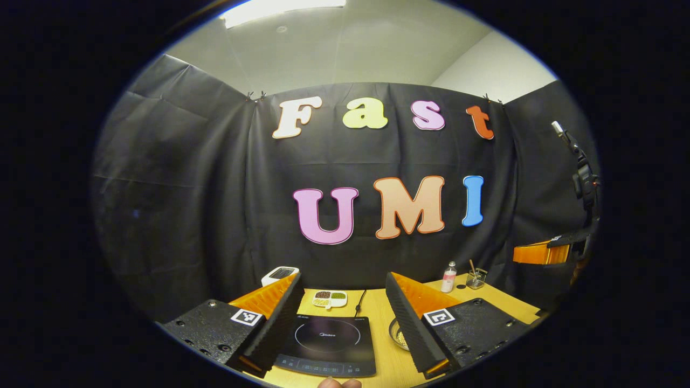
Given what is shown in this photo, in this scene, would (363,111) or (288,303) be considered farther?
(363,111)

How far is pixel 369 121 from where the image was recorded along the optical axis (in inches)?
32.04

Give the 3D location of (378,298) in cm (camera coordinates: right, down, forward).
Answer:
(15.2, 53.2, 65.3)

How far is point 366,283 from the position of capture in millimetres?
754

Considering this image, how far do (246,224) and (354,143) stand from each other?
2.415 feet

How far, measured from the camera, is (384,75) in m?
1.138

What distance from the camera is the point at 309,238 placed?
77.2 cm

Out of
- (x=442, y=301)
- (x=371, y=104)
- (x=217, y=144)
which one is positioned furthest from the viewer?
(x=371, y=104)

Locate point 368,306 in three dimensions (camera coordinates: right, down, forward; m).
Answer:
(0.100, 0.533, 0.591)

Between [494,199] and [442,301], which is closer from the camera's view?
[442,301]

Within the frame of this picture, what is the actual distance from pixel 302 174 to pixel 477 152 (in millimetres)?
976

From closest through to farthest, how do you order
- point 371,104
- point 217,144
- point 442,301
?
point 442,301
point 217,144
point 371,104

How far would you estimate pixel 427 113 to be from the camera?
2.552ft

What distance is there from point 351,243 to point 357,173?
14.36 inches

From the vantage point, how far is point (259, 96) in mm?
1140

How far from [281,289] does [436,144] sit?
3.005 ft

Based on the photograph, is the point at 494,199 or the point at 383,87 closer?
the point at 494,199

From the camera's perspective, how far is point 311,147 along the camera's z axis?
0.816 metres

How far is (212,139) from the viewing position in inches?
25.16

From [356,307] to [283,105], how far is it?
49.99 inches

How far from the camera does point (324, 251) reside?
0.765m

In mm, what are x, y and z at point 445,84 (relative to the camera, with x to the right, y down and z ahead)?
(876, -1120, 1000)

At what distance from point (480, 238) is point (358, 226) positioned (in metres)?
0.713
